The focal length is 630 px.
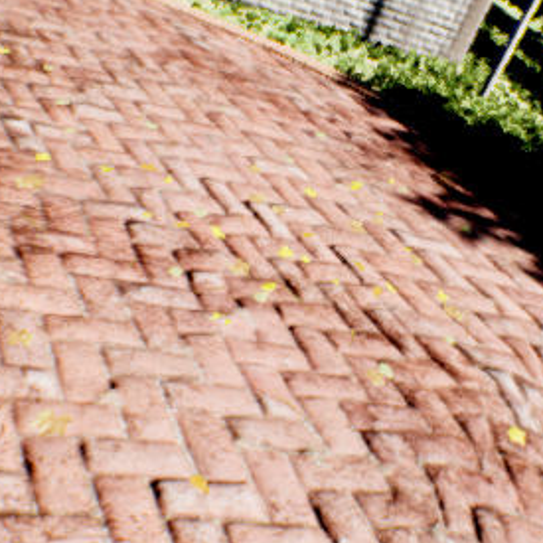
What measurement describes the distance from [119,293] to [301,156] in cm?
207

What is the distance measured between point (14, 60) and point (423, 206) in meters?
3.25

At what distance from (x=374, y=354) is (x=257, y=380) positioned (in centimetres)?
70

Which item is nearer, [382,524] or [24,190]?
[382,524]

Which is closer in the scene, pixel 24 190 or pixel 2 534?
pixel 2 534

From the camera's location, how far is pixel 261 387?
309 cm

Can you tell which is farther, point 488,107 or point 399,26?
point 399,26

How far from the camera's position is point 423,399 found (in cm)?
326

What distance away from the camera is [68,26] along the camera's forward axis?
558cm

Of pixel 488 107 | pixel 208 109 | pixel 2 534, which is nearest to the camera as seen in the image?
pixel 2 534

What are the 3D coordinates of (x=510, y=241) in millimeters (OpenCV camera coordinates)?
(1887, -235, 4727)

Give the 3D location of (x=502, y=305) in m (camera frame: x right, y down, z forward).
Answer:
(1.55, 0.22, 4.06)

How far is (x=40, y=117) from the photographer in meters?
4.41

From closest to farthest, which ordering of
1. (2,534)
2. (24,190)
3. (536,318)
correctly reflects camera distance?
(2,534)
(24,190)
(536,318)

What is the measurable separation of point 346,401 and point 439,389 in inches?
22.1

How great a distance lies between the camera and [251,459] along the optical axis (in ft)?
9.15

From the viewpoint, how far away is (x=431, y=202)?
4875mm

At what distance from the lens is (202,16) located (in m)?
6.52

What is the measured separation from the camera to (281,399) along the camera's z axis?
10.0 ft

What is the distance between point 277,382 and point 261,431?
0.98ft

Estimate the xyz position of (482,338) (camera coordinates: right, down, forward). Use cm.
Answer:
(130, 40, 375)

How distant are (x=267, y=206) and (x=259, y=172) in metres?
0.40

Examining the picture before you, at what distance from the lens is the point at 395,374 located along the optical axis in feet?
11.0
